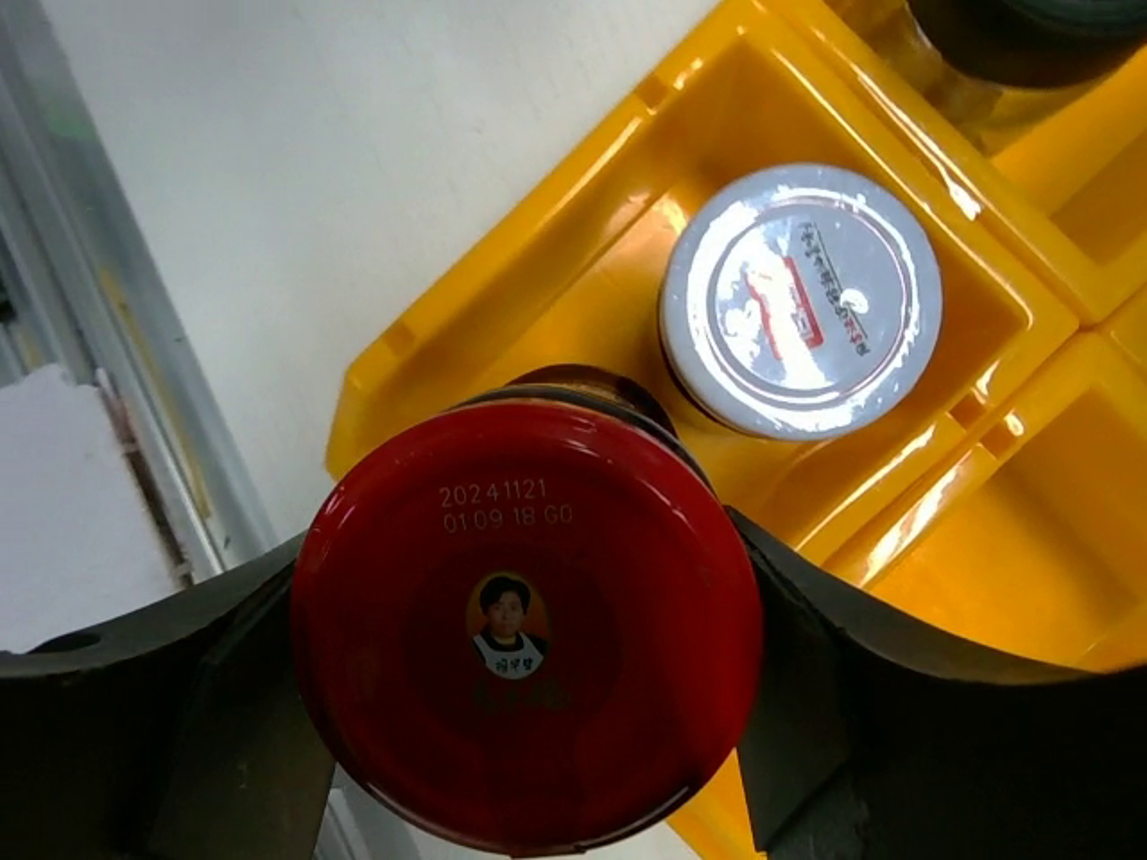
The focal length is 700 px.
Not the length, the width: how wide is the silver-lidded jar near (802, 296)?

0.061 metres

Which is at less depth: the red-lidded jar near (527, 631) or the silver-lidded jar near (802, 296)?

The red-lidded jar

